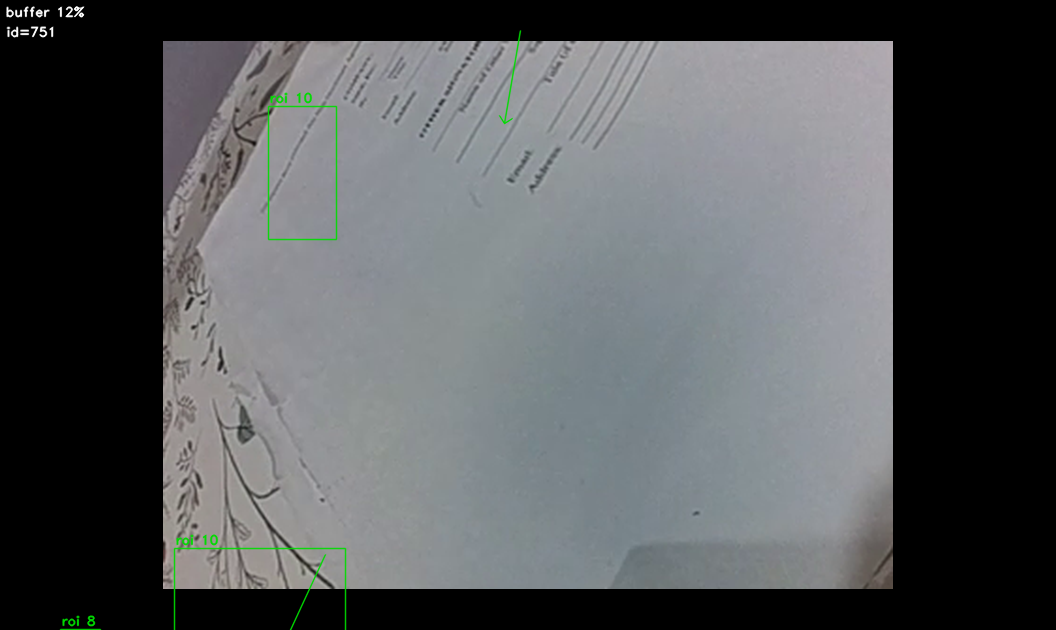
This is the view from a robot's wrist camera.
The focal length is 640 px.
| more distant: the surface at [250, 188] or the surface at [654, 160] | surface at [250, 188] |
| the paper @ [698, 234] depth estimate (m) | 0.11 |
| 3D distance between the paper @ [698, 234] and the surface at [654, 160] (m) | 0.02 |
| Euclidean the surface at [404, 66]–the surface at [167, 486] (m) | 0.22 |
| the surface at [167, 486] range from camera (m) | 0.27 |
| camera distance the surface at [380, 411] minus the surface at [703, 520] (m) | 0.07 |
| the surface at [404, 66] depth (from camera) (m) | 0.21 |
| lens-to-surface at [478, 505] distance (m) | 0.13 |
